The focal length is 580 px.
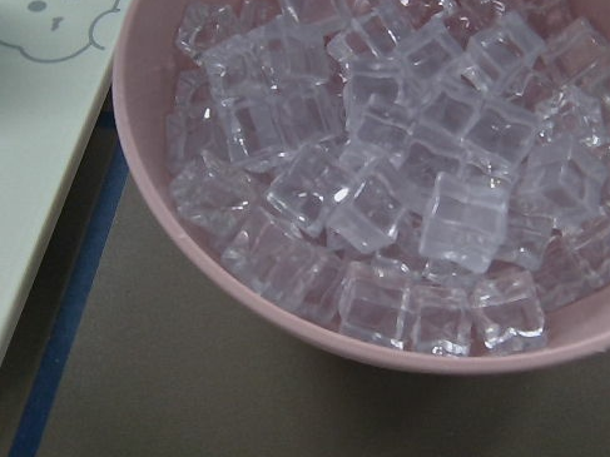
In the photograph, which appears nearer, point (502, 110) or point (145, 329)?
point (502, 110)

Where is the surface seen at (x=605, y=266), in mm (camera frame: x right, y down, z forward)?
(105, 13, 198)

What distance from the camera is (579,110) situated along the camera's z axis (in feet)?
0.70

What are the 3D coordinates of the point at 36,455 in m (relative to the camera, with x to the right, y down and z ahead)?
(-0.099, 0.084, 0.224)

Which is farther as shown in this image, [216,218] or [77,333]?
[77,333]

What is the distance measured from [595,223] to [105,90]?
22.5 centimetres

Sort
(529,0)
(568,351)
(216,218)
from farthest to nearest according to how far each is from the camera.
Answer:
(529,0) → (216,218) → (568,351)

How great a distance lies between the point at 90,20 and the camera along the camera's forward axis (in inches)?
12.33

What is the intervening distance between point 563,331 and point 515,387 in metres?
0.06

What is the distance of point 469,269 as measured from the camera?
19.4cm

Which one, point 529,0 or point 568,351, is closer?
point 568,351

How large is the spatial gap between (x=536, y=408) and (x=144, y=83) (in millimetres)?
188

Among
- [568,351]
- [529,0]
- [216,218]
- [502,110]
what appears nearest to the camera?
[568,351]

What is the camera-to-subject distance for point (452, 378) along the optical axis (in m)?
0.23

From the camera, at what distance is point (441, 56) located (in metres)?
0.22

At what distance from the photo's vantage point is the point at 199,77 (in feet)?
0.69

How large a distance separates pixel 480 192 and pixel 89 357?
164 mm

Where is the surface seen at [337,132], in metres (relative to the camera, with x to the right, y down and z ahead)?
(0.012, -0.036, 0.216)

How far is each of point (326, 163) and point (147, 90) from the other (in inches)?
2.54

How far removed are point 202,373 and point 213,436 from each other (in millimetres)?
24

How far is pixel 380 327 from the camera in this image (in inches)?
7.35

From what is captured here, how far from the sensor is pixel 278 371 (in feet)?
0.77

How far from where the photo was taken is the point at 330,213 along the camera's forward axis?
0.20 meters
